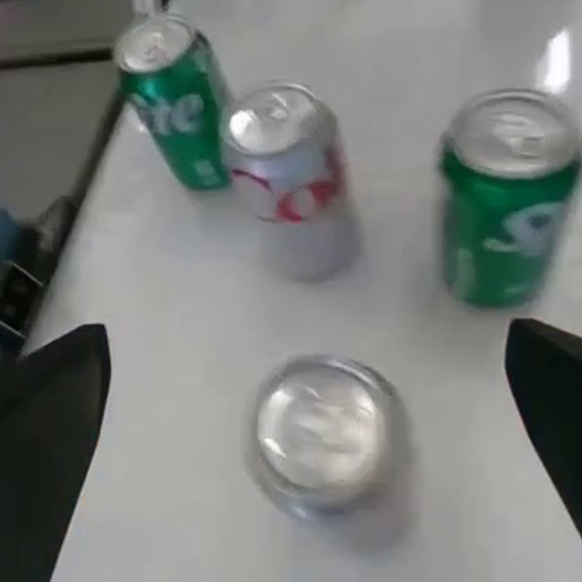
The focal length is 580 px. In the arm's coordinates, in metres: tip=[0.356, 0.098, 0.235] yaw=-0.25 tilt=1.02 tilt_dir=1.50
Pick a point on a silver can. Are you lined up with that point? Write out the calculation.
Silver can: pixel (325, 430)
Going straight down, the gripper lands at: (407, 557)
Offset right in the picture ~ -0.016 m
Offset up in the picture ~ 0.024 m
Picture right, in the arm's axes = (cos(yaw), sin(yaw)) = (cos(-0.25), sin(-0.25)) = (0.969, -0.247)
Picture up, in the arm's axes = (-sin(yaw), cos(yaw)) = (0.247, 0.969)
Move = offset right * picture right + offset up * picture up = -0.016 * (0.969, -0.247) + 0.024 * (0.247, 0.969) = (-0.010, 0.027) m
New position = tip + move = (0.356, 0.098) + (-0.010, 0.027) = (0.346, 0.125) m
Distance to move = sqrt((-0.010)**2 + 0.027**2) = 0.029 m
Lined up (within 0.02 m)? 0.029 >= 0.02, so no
